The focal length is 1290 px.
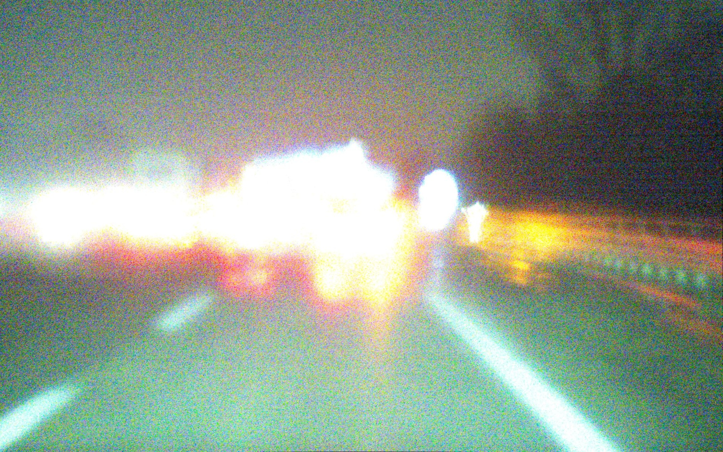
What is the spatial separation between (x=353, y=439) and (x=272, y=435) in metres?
0.55

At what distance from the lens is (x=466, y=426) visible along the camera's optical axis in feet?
30.0

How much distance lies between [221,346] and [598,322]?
5.66 meters

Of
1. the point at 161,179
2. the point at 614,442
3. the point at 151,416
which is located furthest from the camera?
the point at 161,179

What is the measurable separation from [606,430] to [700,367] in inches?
158

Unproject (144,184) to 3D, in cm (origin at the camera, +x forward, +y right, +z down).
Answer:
(5553, -924, -160)

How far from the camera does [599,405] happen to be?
10.2m

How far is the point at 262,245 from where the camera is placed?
51.4 m

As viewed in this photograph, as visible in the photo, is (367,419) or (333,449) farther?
(367,419)

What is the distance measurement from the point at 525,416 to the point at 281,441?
204 cm

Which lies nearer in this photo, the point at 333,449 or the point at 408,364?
the point at 333,449

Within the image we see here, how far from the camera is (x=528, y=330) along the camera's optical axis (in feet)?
53.3

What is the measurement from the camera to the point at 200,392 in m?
10.6

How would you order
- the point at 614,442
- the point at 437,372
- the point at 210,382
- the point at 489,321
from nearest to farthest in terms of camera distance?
the point at 614,442
the point at 210,382
the point at 437,372
the point at 489,321

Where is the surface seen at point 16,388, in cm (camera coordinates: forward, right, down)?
(1079, -287, 139)

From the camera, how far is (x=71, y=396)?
10173mm

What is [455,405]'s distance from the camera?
9969 millimetres

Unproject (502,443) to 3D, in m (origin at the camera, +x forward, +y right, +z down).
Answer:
(8.53, 0.95, 1.46)

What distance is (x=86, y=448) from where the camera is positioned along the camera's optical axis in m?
8.24

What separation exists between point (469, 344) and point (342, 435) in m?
6.08

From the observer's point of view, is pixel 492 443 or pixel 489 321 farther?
pixel 489 321

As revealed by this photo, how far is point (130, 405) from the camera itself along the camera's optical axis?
9830 mm

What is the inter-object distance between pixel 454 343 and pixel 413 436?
586 cm
